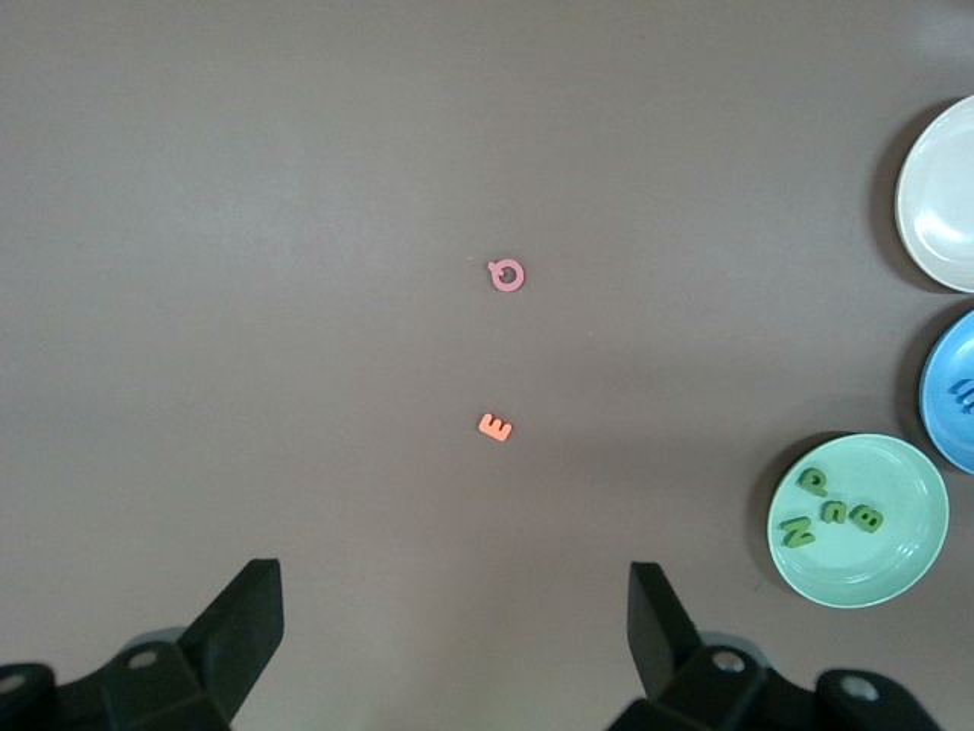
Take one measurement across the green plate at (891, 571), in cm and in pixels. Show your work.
Real size ≈ 20.0 cm
Opposite edges: (858, 434), (858, 608)
Apparent size = 608 - 434 = 174 px
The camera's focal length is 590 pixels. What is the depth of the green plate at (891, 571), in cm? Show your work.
Depth = focal length * real size / apparent size = 590 * 20.0 / 174 = 67.8 cm
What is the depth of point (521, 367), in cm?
62.8
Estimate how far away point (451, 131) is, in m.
0.591
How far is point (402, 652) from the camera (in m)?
0.674
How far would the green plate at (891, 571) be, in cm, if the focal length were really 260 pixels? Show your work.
Depth = focal length * real size / apparent size = 260 * 20.0 / 174 = 29.9 cm
